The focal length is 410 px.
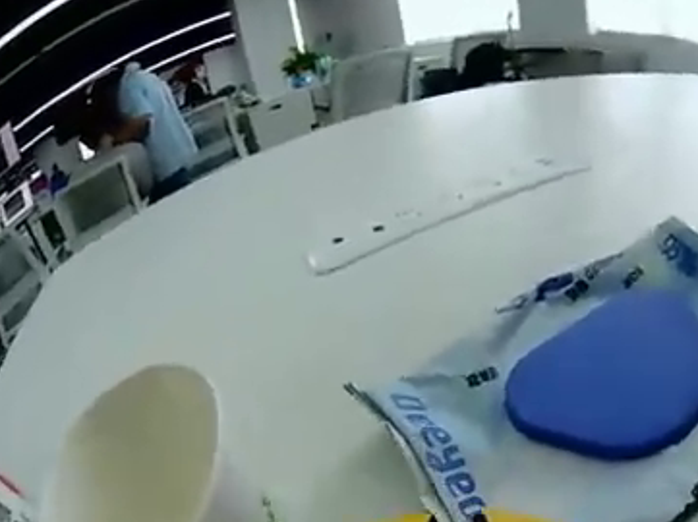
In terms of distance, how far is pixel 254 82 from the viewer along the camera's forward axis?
5032mm

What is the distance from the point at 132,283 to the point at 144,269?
0.086ft

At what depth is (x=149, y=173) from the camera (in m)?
2.12

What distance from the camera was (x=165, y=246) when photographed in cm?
48.6

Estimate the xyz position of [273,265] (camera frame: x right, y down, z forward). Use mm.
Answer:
(-62, 2, 331)

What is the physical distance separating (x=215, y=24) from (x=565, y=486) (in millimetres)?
6316

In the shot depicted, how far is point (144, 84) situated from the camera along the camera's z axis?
1.97 meters

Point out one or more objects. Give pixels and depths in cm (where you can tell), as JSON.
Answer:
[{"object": "white table", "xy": [269, 329], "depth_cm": 25.5}, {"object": "paper cup", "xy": [153, 501]}, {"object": "white power strip", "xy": [443, 209], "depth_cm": 33.3}]

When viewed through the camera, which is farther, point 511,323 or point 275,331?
point 275,331

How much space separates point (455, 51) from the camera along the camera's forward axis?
2523 millimetres

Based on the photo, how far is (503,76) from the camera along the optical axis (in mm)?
2209

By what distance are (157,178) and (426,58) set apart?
6.894 ft

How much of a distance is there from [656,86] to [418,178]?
93.7cm

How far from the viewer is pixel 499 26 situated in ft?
9.20

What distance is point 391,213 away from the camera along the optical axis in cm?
35.2

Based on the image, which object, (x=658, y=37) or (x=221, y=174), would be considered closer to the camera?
(x=221, y=174)

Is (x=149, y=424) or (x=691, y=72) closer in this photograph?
(x=149, y=424)

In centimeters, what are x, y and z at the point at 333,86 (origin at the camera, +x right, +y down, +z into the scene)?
(-9.2, -70.7, 155.5)
